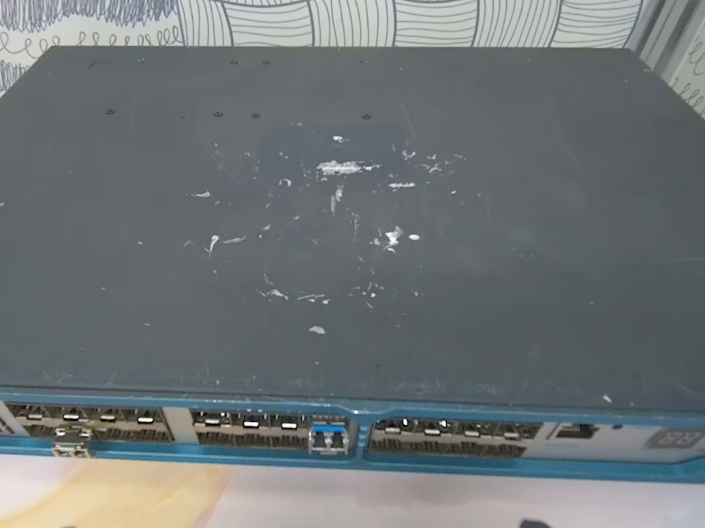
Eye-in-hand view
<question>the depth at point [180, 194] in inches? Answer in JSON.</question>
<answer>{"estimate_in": 9.0}</answer>
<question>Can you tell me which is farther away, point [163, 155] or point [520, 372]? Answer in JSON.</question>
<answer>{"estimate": "point [163, 155]"}</answer>
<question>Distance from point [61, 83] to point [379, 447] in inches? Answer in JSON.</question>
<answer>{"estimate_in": 11.9}</answer>
